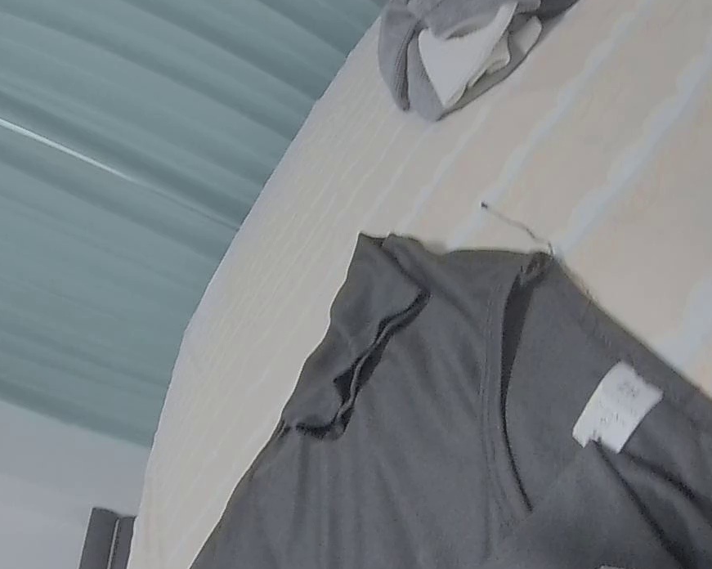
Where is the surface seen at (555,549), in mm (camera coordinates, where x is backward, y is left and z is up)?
(-113, -66, -86)

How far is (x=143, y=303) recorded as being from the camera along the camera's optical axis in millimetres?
1892

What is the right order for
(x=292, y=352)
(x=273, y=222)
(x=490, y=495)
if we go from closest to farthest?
(x=490, y=495), (x=292, y=352), (x=273, y=222)

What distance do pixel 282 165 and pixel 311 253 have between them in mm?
751

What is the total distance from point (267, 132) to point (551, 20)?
4.564ft

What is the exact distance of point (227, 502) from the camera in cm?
38.8

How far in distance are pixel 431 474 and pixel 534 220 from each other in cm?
14.1

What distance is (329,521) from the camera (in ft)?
0.77

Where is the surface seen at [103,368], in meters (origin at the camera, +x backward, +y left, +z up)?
(-2.076, 1.363, -0.400)

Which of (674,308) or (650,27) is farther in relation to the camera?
(650,27)

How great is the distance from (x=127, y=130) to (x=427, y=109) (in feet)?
4.83

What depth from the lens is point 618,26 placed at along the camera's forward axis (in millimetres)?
222

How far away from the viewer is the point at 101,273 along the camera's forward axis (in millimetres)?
1771

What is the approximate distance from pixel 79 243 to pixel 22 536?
1592mm

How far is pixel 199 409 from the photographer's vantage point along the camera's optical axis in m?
0.75

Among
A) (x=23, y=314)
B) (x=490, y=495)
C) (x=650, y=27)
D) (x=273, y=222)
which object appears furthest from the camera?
(x=23, y=314)

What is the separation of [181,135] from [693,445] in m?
1.71

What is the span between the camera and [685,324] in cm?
12.3

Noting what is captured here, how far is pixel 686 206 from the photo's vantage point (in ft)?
0.46

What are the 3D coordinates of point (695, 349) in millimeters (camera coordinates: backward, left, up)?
(-116, -113, -17)

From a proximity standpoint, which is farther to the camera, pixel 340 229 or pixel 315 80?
pixel 315 80

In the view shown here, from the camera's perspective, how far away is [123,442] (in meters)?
2.44

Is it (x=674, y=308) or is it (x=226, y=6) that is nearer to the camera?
(x=674, y=308)
